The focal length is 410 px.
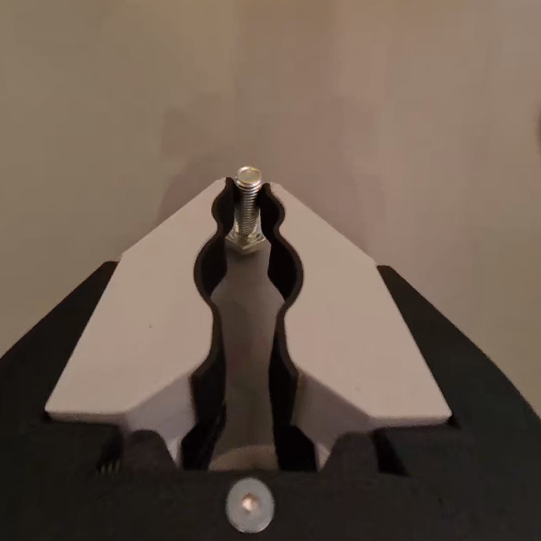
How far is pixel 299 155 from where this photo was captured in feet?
0.58

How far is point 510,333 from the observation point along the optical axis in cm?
17.1

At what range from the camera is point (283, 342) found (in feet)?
0.26

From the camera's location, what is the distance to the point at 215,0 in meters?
0.18

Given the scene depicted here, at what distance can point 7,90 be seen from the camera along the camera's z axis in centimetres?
16.9

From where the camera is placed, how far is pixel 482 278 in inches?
6.83

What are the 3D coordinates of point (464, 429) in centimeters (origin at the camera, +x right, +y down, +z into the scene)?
(2.9, 2.3, 6.7)

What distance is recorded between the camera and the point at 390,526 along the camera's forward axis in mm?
53

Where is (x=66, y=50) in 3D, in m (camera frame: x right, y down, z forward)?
(-0.096, -0.105, 0.175)

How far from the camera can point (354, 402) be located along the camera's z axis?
0.228 ft

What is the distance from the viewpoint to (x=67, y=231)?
16.2cm
